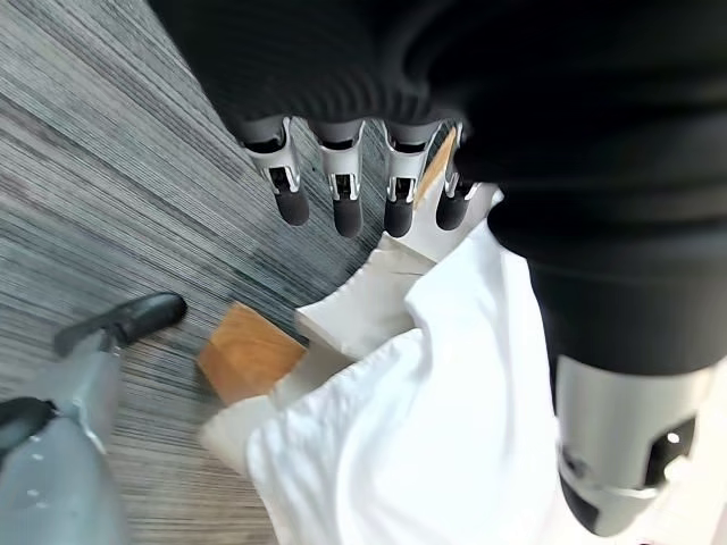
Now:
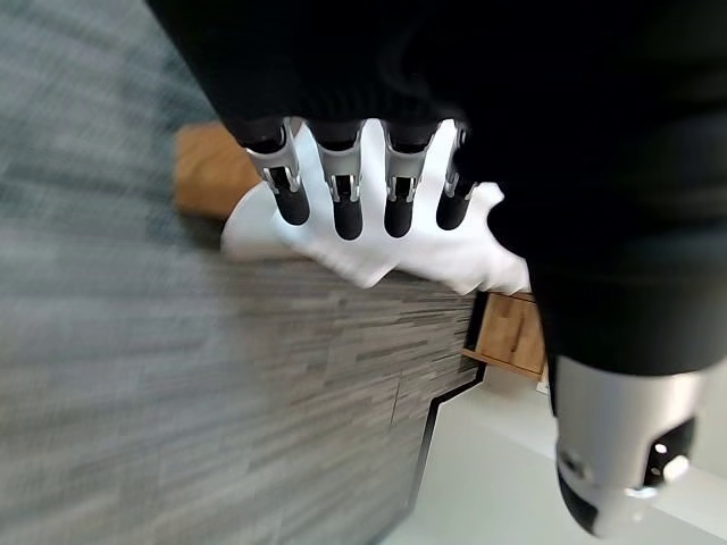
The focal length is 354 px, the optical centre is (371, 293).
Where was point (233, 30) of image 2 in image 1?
on the gripper
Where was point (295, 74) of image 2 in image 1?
on the gripper
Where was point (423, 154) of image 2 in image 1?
on the gripper
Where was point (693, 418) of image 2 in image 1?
on the gripper
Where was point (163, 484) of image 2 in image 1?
out of view
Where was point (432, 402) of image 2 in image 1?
out of view
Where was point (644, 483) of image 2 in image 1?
on the gripper
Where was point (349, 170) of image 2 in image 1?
on the gripper
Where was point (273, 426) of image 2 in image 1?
out of view
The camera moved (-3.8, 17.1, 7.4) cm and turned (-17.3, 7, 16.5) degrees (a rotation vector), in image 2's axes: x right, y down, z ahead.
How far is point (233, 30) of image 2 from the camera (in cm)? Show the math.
In image 1: it moves with the camera, so can't triangulate
Depth ≈ 5.8 cm
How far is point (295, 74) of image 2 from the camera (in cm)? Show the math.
In image 1: it moves with the camera, so can't triangulate
Depth ≈ 6.5 cm
